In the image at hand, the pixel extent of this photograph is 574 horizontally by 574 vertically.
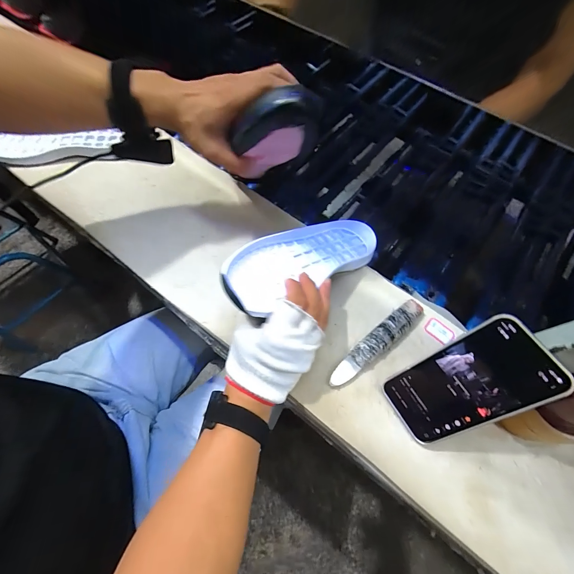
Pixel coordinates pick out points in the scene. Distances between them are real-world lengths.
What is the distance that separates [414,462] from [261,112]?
411 mm

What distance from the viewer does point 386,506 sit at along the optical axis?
2.873ft

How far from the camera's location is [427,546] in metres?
0.845

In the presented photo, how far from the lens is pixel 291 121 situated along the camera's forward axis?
10.85 inches

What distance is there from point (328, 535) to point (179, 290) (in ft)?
3.006

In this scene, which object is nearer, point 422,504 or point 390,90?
point 422,504

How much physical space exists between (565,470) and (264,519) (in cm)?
83.3

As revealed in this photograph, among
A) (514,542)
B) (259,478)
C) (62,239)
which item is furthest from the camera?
(62,239)

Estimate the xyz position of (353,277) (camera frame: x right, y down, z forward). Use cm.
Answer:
(9.9, -1.4, 41.7)

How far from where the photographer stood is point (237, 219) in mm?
452

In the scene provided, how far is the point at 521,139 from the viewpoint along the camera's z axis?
66.0 cm

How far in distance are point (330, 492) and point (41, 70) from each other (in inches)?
44.82

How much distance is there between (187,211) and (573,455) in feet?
1.975

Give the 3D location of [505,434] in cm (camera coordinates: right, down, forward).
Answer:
(26.1, 17.6, 33.6)

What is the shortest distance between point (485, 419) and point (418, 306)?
0.154 meters

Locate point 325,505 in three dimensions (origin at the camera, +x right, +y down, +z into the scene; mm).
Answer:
(122, 690, 888)

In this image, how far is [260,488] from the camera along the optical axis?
90.7 centimetres

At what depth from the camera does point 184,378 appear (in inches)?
21.60

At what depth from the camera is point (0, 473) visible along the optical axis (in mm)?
222

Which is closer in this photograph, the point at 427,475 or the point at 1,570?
the point at 1,570

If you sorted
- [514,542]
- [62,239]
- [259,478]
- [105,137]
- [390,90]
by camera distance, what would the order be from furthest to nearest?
[62,239], [259,478], [390,90], [105,137], [514,542]

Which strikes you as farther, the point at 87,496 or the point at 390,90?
the point at 390,90

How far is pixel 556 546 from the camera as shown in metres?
0.296
